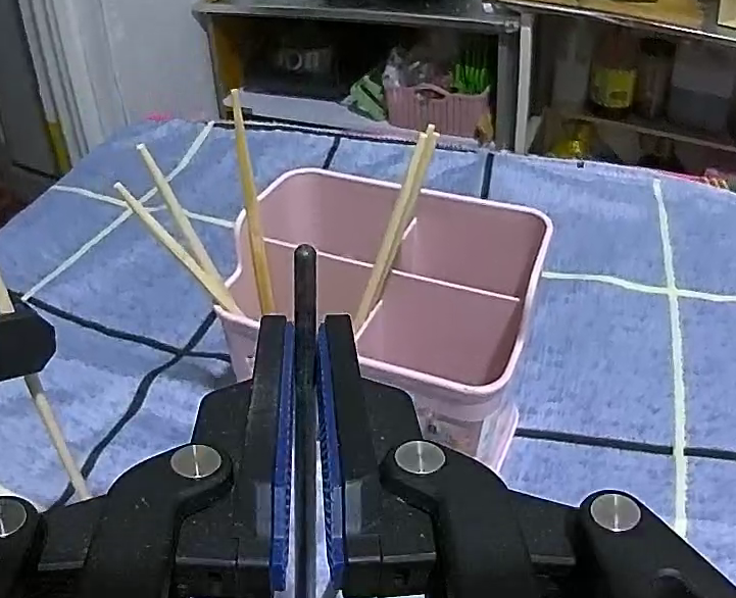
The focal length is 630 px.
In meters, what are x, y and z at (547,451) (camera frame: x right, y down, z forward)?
(0.106, 0.092, 0.354)

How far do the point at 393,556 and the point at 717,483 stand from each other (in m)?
0.33

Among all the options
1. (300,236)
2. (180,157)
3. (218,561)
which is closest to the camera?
(218,561)

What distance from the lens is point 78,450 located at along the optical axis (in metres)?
0.35

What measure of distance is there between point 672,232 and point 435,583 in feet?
1.68

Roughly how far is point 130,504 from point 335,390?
0.127ft

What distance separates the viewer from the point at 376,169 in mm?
597

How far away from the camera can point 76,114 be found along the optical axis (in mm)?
1212

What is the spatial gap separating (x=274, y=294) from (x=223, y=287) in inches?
1.53

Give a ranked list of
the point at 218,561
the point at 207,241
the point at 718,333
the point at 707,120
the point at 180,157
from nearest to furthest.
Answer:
the point at 218,561 < the point at 718,333 < the point at 207,241 < the point at 180,157 < the point at 707,120

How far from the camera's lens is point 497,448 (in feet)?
1.08

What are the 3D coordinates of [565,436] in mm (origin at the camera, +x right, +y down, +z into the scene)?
(118, 85, 361)

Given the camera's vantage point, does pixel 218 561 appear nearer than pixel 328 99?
Yes

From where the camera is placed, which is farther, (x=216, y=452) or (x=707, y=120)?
(x=707, y=120)

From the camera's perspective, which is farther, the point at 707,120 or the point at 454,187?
the point at 707,120

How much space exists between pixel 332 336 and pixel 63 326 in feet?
1.30

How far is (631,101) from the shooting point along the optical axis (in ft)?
4.49

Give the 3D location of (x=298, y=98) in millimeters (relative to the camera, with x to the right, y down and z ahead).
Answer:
(-163, -477, 1440)

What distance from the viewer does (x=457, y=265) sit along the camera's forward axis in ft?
1.09

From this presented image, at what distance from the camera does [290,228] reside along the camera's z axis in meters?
0.34

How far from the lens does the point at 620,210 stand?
1.741ft

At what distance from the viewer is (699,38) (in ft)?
3.04

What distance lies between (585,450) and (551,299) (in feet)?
0.45
